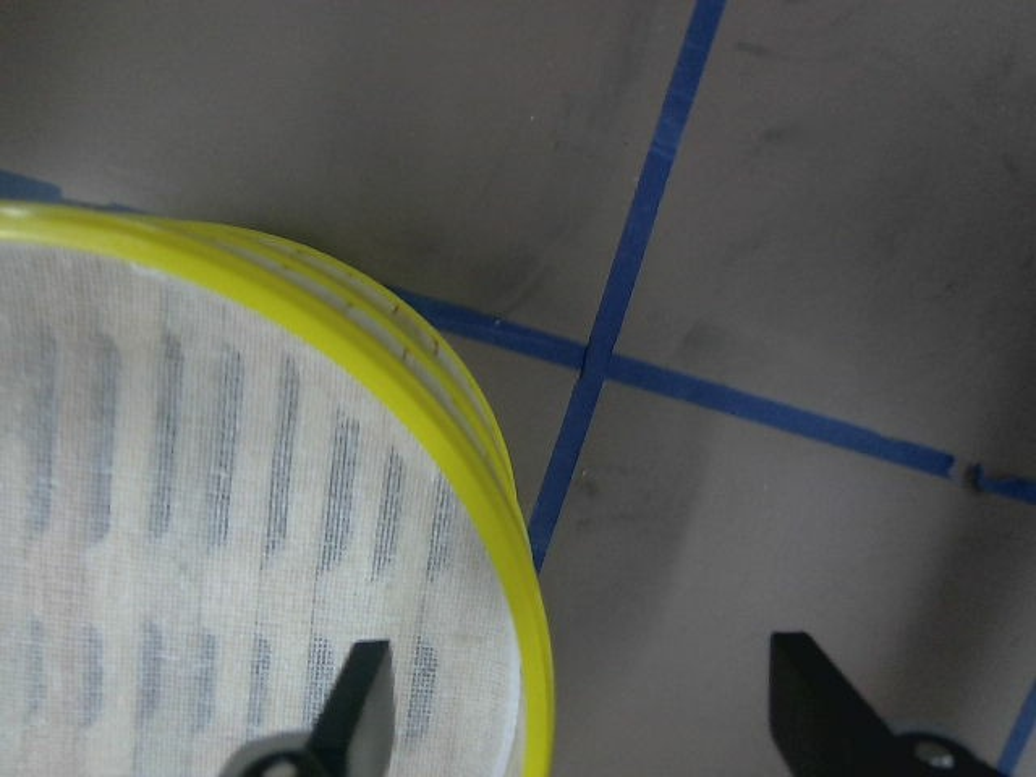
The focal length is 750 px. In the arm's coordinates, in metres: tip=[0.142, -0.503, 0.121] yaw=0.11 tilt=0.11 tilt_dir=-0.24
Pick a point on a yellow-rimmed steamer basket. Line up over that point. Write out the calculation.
Yellow-rimmed steamer basket: pixel (256, 473)
Going straight down, the gripper lands at: (518, 500)
Gap right in the image ≈ -0.073 m
Gap up in the image ≈ 0.036 m
Image right, in the arm's axes = (cos(yaw), sin(yaw)) = (cos(0.11), sin(0.11)) = (0.994, 0.110)
Image up, in the arm's axes = (-sin(yaw), cos(yaw)) = (-0.110, 0.994)
Move = gap right · image right + gap up · image up = -0.073 · (0.994, 0.110) + 0.036 · (-0.110, 0.994) = (-0.077, 0.028) m
New position = tip + move = (0.142, -0.503) + (-0.077, 0.028) = (0.065, -0.475) m
Distance to move = √((-0.077)² + 0.028²) = 0.082 m
Lined up before moving (within 0.02 m)? 0.082 ≥ 0.02, so no
